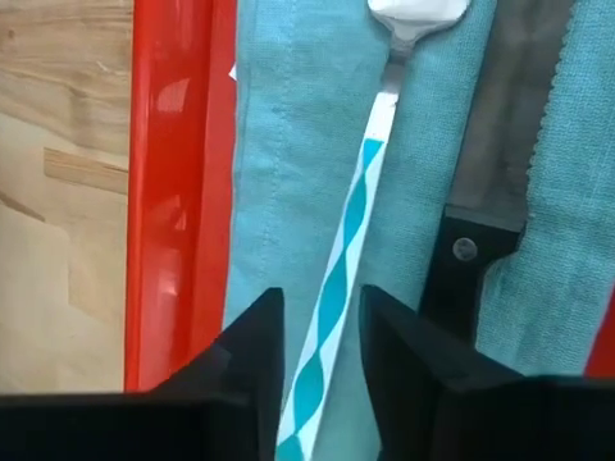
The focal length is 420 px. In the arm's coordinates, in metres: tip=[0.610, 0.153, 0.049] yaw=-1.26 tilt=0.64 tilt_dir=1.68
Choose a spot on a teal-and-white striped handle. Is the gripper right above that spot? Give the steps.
Teal-and-white striped handle: pixel (355, 218)
Spot straight below the gripper: (361, 275)
Gap right in the image ≈ -0.003 m
Gap up in the image ≈ 0.018 m
Image right, in the arm's axes = (cos(yaw), sin(yaw)) = (cos(-1.26), sin(-1.26)) = (0.306, -0.952)
Image up, in the arm's axes = (-sin(yaw), cos(yaw)) = (0.952, 0.306)
Move = gap right × image right + gap up × image up = -0.003 × (0.306, -0.952) + 0.018 × (0.952, 0.306) = (0.016, 0.008) m
New position = tip + move = (0.610, 0.153) + (0.016, 0.008) = (0.626, 0.161) m
Length of the move = √(0.016² + 0.008²) = 0.018 m
Lined up (within 0.02 m)? 0.018 < 0.02, so yes
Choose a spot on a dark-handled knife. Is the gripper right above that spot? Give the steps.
Dark-handled knife: pixel (501, 154)
Spot straight below the gripper: (361, 275)
Gap right in the image ≈ 0.034 m
Gap up in the image ≈ 0.037 m
Image right, in the arm's axes = (cos(yaw), sin(yaw)) = (cos(-1.26), sin(-1.26)) = (0.306, -0.952)
Image up, in the arm's axes = (-sin(yaw), cos(yaw)) = (0.952, 0.306)
Move = gap right × image right + gap up × image up = 0.034 × (0.306, -0.952) + 0.037 × (0.952, 0.306) = (0.046, -0.021) m
New position = tip + move = (0.610, 0.153) + (0.046, -0.021) = (0.656, 0.132) m
Length of the move = √(0.046² + (-0.021)²) = 0.051 m
Lined up (within 0.02 m)? 0.051 ≥ 0.02, so no
